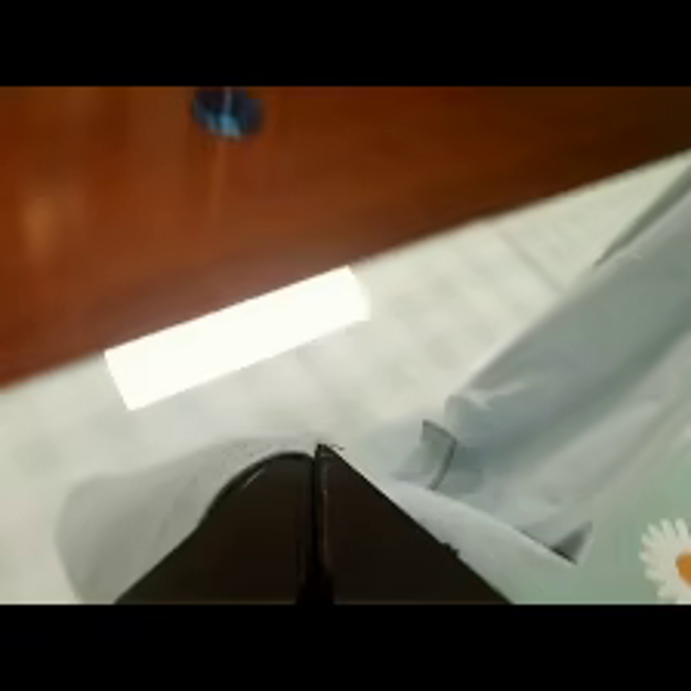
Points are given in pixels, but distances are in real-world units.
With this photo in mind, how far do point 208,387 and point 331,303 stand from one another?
204mm

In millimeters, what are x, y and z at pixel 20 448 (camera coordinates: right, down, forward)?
(-282, 85, 692)

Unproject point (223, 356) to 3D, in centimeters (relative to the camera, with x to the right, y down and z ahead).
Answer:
(-10.8, -0.1, 81.8)

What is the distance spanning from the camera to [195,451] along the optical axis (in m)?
0.733

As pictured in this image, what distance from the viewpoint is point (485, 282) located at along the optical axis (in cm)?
100.2

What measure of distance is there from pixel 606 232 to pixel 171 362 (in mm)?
726

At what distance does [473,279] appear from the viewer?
0.999m

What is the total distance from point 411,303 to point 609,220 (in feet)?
1.442

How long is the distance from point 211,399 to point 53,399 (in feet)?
0.510

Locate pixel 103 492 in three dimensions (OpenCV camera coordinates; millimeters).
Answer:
(-202, 124, 684)

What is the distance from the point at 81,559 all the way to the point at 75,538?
2.1 cm

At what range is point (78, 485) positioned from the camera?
26.87 inches

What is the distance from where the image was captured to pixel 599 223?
1162 mm

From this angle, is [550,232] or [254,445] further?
[550,232]

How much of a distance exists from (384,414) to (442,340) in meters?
0.149

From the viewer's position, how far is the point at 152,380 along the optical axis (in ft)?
2.550

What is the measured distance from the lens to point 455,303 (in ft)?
3.145

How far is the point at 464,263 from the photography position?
1016 millimetres

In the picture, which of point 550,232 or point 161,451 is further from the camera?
point 550,232

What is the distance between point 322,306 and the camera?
2.956 ft
